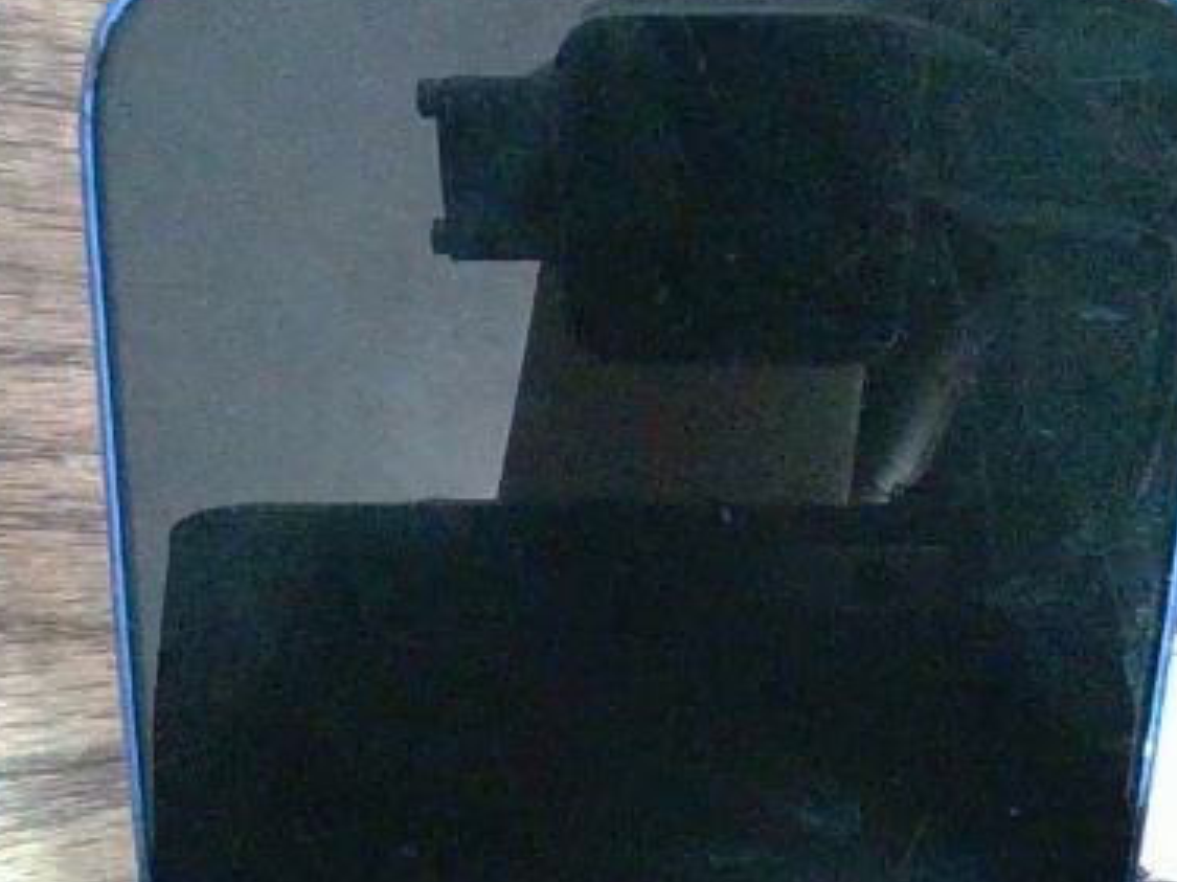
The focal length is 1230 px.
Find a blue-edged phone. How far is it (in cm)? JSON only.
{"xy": [654, 346], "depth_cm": 7.6}
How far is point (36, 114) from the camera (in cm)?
12.6
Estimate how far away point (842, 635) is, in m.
0.080
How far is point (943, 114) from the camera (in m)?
0.072
